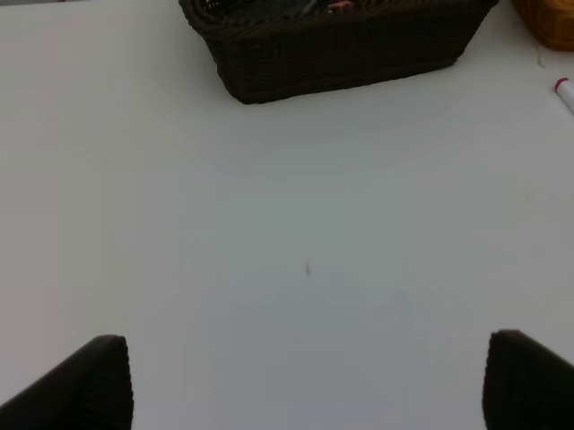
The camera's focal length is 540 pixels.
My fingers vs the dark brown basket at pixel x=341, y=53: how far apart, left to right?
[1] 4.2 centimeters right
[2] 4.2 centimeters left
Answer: 1
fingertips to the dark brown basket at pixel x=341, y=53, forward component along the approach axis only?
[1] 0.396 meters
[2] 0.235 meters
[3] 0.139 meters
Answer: 1
